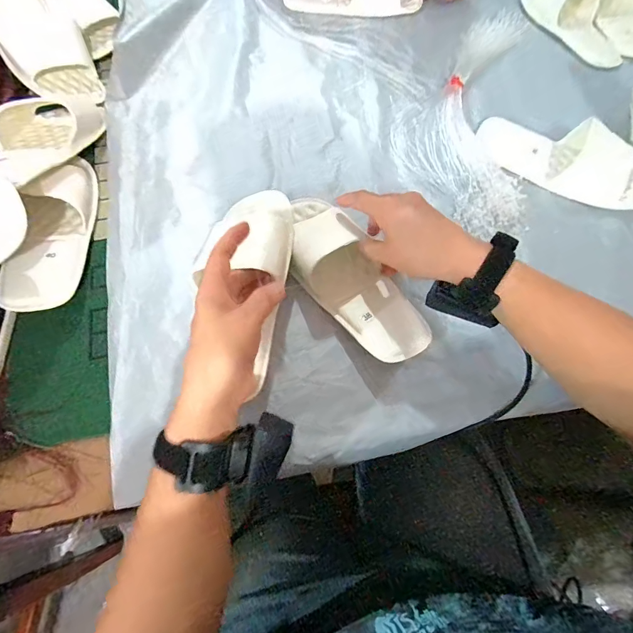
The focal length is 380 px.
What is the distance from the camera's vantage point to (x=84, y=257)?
432 mm

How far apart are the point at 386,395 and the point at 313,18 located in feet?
2.10

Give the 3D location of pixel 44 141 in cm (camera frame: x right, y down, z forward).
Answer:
(-33.6, -21.6, 46.6)

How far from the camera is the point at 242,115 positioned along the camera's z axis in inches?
21.37

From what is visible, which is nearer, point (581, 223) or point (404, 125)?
point (581, 223)

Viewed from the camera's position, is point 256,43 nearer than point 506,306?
No

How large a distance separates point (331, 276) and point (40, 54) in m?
0.52

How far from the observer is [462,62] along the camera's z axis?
61.1 cm

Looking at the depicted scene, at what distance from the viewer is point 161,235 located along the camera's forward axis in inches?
18.03

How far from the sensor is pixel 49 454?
14.32 inches

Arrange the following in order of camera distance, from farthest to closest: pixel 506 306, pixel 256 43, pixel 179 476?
pixel 256 43, pixel 506 306, pixel 179 476

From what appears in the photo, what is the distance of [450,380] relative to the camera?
39.6 centimetres

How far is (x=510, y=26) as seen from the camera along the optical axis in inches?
24.98

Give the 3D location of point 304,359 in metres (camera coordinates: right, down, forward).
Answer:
(-0.012, 0.045, 0.400)

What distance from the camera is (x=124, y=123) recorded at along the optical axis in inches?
20.60

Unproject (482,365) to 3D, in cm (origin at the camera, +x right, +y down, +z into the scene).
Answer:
(17.9, 5.2, 40.6)

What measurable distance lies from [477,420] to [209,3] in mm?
754

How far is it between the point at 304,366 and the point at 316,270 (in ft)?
0.33

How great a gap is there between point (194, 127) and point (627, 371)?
1.879ft

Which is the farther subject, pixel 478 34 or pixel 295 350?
pixel 478 34

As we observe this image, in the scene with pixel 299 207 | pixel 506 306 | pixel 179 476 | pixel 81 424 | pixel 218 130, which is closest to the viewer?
pixel 179 476

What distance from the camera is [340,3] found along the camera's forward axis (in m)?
0.64

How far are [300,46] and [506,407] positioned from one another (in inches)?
24.26
